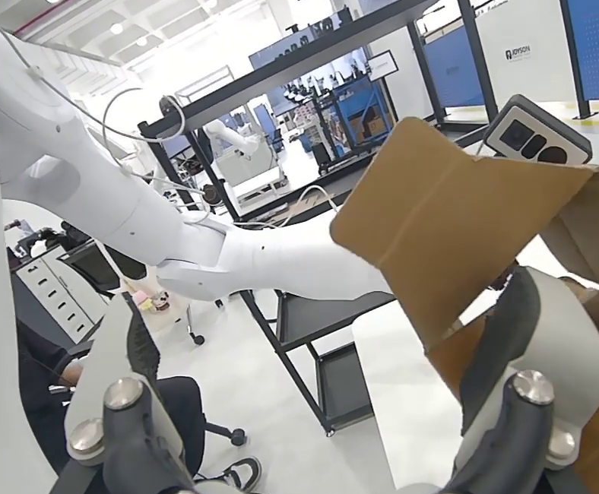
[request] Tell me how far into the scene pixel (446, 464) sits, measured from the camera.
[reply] Maybe 36.3 centimeters.
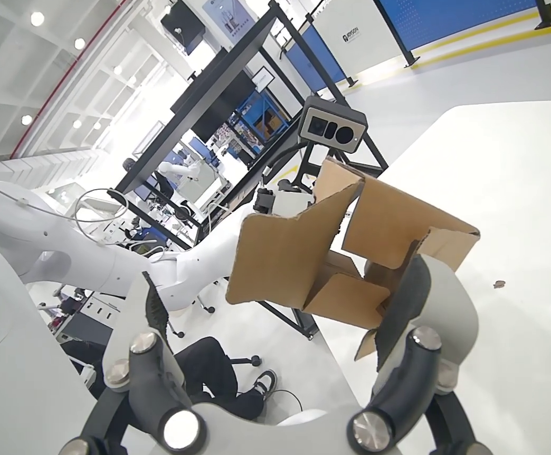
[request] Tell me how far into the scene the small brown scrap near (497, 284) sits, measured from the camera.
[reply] Maybe 30.7 centimeters.
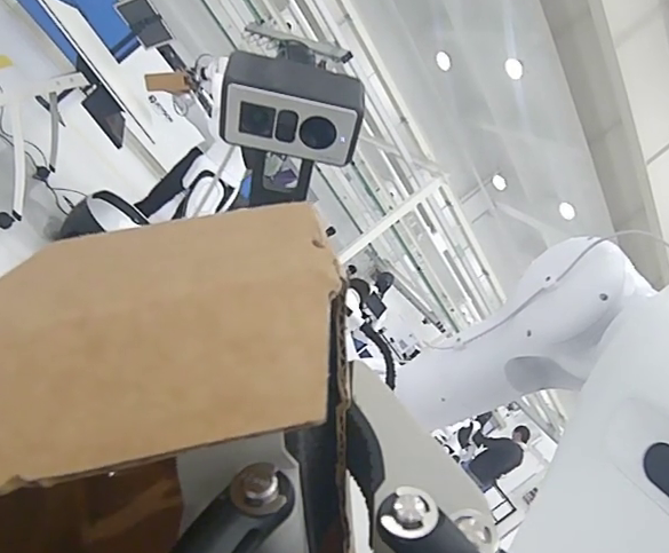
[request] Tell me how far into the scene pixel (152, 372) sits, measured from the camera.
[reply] Maybe 8.6 centimeters.
